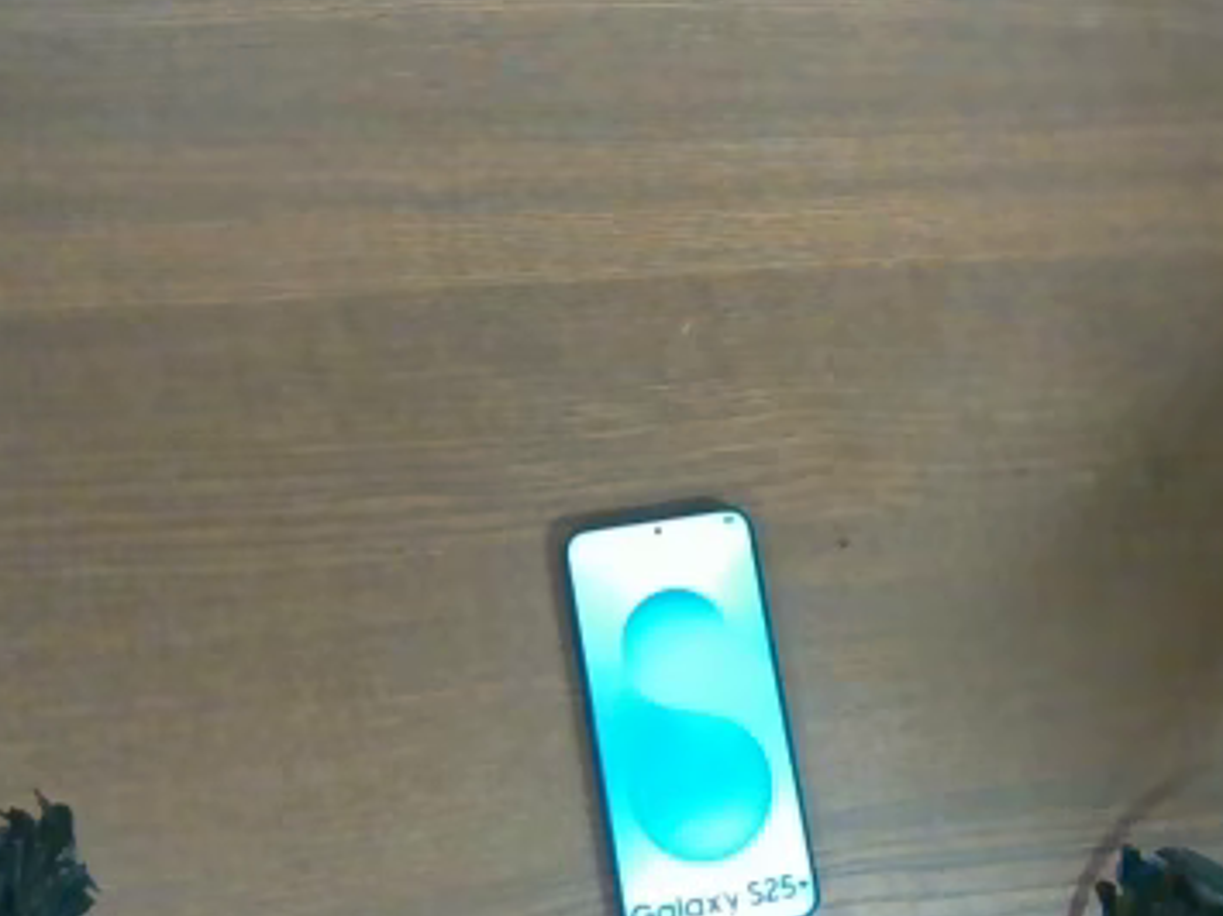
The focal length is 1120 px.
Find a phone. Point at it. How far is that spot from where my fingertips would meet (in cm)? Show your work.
Where the fingertips would meet: at (604, 899), depth ≈ 9.5 cm
Phone: at (694, 748), depth ≈ 42.2 cm
Forward = object depth − fingertip depth = 42.2 − 9.5 = 32.7 cm
Right of the fingertips ≈ 3.0 cm
Down from the fingertips ≈ 5.9 cm
Total distance = √(forward² + right² + down²) = √(32.7² + 3.0² + 5.9²) = 33.4 cm
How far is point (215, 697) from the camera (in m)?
0.407
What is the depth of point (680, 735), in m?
0.422
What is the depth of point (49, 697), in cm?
39.8
